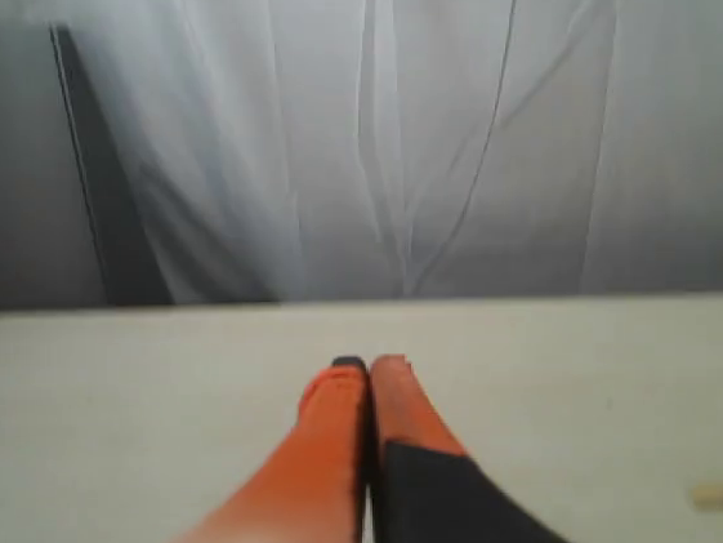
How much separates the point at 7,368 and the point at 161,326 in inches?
5.93

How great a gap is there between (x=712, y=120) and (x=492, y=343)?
1.371 ft

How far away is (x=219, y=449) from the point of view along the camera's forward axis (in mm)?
543

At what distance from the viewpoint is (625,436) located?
1.820 ft

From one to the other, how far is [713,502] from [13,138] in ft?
2.86

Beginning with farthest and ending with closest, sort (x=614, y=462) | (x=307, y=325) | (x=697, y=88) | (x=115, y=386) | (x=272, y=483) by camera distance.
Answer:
(x=697, y=88) → (x=307, y=325) → (x=115, y=386) → (x=614, y=462) → (x=272, y=483)

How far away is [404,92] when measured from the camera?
776 mm

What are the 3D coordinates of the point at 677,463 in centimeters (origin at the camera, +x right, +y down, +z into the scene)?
(25.5, 15.4, 52.7)

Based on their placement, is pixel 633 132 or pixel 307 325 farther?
pixel 633 132

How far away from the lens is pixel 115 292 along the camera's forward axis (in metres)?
0.97

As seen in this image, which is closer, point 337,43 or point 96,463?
point 96,463

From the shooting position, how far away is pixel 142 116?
815 millimetres

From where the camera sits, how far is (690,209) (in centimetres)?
85.3

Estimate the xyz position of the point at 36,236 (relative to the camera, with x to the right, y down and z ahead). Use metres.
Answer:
(-0.465, -0.051, 0.916)

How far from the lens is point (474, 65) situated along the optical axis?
0.76 metres

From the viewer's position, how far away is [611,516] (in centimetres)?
48.0

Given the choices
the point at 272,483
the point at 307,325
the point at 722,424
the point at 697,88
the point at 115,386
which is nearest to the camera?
the point at 272,483

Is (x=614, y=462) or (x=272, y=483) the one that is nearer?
(x=272, y=483)

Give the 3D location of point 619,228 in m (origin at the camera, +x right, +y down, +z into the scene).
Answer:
(0.352, -0.059, 0.868)

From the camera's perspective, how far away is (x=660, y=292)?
0.92m

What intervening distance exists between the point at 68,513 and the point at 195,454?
0.10 meters

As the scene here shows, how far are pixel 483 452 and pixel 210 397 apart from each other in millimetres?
252

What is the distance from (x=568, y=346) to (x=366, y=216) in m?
0.32
